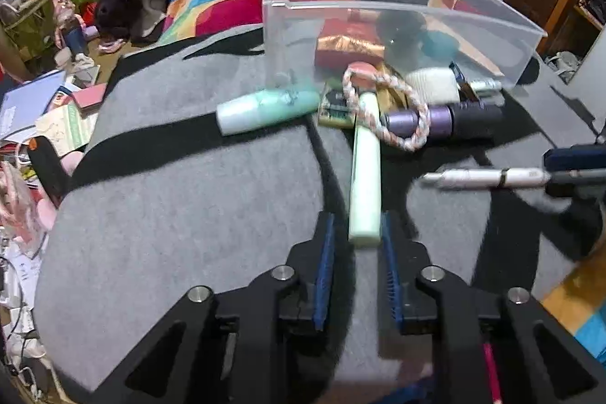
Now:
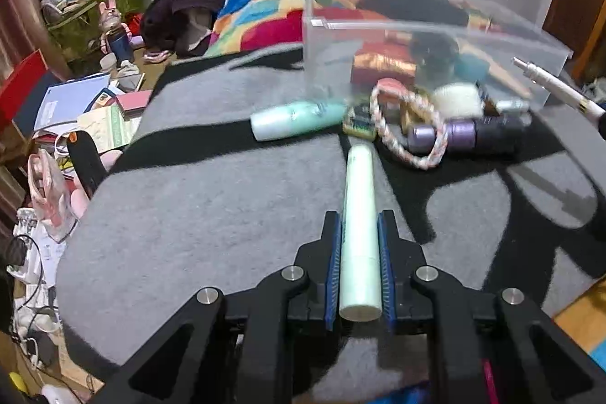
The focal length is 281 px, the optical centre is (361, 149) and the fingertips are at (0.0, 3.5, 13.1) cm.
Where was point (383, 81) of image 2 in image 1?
[353, 65]
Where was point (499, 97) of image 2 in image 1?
[473, 77]
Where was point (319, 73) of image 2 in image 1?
[280, 58]
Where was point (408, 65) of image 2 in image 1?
[376, 46]
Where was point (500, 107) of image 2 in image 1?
[474, 87]
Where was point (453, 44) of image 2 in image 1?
[422, 23]
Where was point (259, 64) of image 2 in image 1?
[216, 49]
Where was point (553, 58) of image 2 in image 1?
[525, 37]
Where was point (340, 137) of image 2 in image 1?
[308, 128]
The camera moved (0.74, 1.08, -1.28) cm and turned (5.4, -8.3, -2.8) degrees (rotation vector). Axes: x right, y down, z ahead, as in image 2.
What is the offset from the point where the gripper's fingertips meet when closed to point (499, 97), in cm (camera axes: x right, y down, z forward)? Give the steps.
Same point in image 1: (473, 77)
Lens distortion: too large to triangulate
Depth ≈ 24.4 cm
Right of the camera ≈ 13.3 cm
Down from the camera ≈ -5.0 cm
Offset = (right, down, depth) - fingertips = (13.3, -5.0, 24.4) - (0.0, 3.5, 13.1) = (13.3, -8.5, 11.3) cm
Would closing now pinch that exact spot? no
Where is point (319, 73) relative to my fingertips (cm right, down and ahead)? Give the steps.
Same point in image 1: (280, 58)
Lens distortion: too large to triangulate
Depth ≈ 19.9 cm
Right of the camera ≈ -3.1 cm
Down from the camera ≈ -5.5 cm
Offset = (right, down, depth) - fingertips = (-3.1, -5.5, 19.9) - (0.0, 3.5, 13.1) = (-3.1, -9.0, 6.8) cm
Would closing now pinch that exact spot? no
